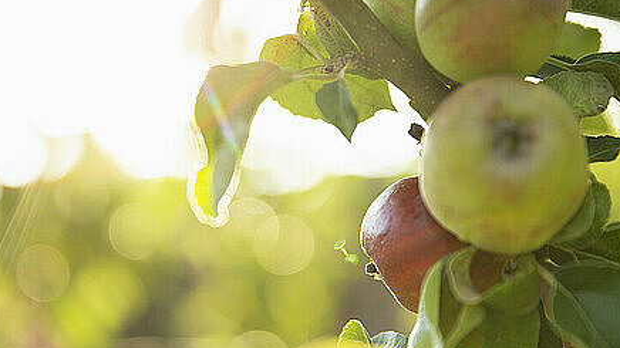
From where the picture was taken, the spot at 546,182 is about 20.6 inches away.
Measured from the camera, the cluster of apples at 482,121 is 20.8 inches away.
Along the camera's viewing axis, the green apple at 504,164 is 20.7 inches out.
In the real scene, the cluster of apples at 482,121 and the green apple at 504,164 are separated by 0.7 inches, point to point.
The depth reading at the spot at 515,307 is 22.2 inches.
